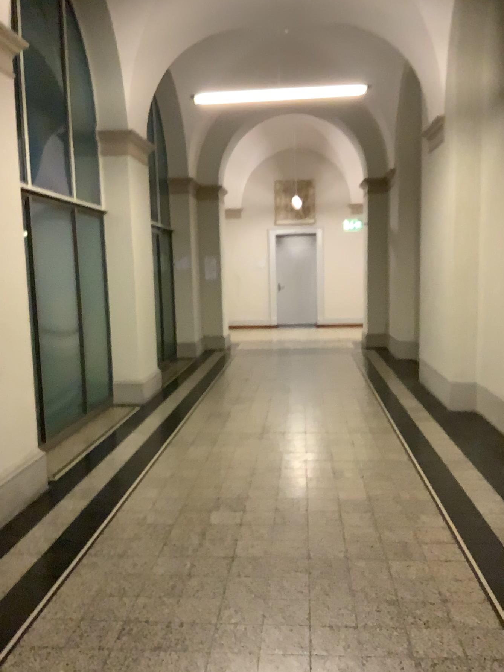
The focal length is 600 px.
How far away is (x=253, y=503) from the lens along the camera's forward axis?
3.90 m

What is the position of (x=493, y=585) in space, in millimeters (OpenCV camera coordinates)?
(1142, 1182, 2857)

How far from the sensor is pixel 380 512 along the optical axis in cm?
372

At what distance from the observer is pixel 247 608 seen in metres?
2.71

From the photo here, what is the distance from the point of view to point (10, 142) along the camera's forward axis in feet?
12.4

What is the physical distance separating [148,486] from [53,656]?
73.1 inches

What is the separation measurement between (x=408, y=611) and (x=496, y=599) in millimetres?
427

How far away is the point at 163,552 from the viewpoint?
3.27 metres

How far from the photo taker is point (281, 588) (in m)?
2.86

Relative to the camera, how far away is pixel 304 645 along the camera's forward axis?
96.0 inches

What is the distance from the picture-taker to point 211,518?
370cm

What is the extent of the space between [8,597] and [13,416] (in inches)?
52.1

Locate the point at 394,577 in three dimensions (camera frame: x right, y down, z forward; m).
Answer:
(0.70, 1.18, 2.95)

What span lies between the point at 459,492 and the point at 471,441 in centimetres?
102

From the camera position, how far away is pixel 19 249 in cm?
386

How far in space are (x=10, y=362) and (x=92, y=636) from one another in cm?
191

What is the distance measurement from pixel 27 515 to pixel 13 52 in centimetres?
286

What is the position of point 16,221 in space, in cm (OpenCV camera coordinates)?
(-150, -73, 384)
